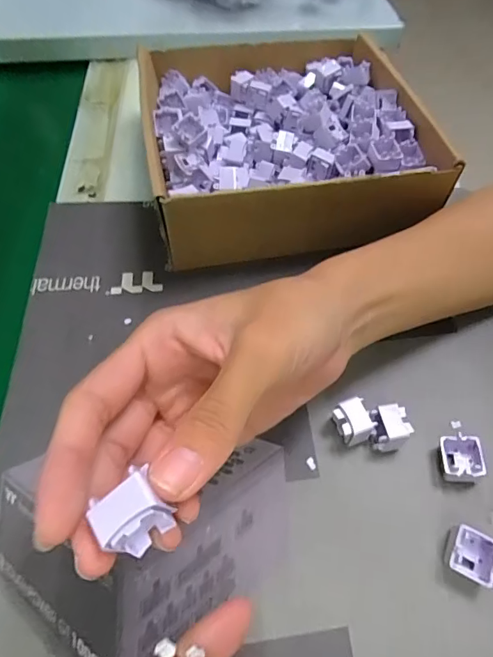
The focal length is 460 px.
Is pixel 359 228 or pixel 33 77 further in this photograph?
pixel 33 77

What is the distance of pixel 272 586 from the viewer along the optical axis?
0.231 metres

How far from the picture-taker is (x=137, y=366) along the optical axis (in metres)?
0.181

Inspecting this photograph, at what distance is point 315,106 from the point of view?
0.353 metres

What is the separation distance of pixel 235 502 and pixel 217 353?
9.9 centimetres

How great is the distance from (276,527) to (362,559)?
0.044 m

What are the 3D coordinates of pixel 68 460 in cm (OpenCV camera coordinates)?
(-5.6, 4.1, 15.6)

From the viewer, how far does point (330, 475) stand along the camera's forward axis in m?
0.253

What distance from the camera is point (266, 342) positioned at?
16.9 centimetres

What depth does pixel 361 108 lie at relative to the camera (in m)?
0.343

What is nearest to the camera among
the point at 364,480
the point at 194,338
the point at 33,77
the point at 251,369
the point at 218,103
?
the point at 251,369

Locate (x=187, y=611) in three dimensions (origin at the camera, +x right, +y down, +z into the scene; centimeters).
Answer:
(-2.6, 12.5, 22.4)

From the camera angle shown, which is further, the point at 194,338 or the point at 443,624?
the point at 443,624

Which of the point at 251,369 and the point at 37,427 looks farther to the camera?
the point at 37,427

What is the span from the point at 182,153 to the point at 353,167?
12.7 centimetres

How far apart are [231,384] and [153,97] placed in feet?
0.972

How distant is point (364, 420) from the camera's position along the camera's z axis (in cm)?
25.1

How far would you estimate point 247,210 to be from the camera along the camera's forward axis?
0.921ft

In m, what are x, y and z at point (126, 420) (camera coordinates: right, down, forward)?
(-0.047, 0.035, 0.189)

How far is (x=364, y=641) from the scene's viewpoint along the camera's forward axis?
0.220 metres

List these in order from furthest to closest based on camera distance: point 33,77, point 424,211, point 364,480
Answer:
point 33,77 > point 424,211 > point 364,480

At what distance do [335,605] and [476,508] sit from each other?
0.087m

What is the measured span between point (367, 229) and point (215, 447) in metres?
0.218
